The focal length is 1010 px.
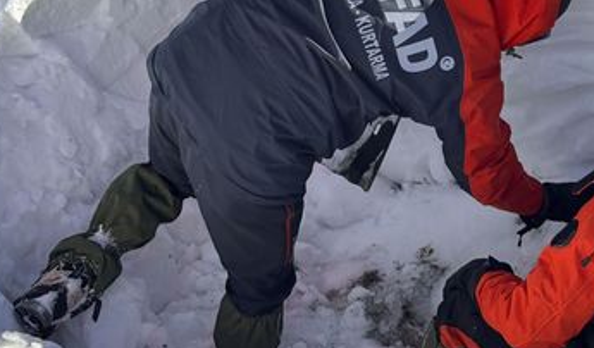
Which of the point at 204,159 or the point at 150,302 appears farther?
the point at 150,302

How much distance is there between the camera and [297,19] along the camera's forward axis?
2.35 m

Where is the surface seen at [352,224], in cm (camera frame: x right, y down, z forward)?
(17, 16, 318)

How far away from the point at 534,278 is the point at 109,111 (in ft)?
5.15

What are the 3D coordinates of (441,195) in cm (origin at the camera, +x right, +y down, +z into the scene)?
(45, 7, 312)

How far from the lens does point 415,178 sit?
3182mm

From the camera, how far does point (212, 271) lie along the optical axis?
302 centimetres

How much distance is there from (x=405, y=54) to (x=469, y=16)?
17cm

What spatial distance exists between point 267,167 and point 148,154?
674mm

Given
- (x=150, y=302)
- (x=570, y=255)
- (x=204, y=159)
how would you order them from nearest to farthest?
(x=570, y=255), (x=204, y=159), (x=150, y=302)

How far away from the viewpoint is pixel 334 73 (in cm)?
234

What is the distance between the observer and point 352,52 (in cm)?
230

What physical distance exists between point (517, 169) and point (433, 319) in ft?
1.51

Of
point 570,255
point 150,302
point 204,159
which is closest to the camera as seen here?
point 570,255

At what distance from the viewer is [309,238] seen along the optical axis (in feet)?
10.4

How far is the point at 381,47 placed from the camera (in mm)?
2269

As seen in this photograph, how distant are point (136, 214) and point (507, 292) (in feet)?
3.41

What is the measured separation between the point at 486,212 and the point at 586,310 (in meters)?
0.96

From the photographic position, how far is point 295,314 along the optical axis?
9.61 ft

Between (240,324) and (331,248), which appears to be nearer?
(240,324)

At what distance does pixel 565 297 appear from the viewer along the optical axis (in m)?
2.07

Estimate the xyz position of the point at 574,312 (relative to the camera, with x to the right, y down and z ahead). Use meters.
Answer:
(0.58, 0.29, 2.08)

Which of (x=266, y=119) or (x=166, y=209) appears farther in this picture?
(x=166, y=209)
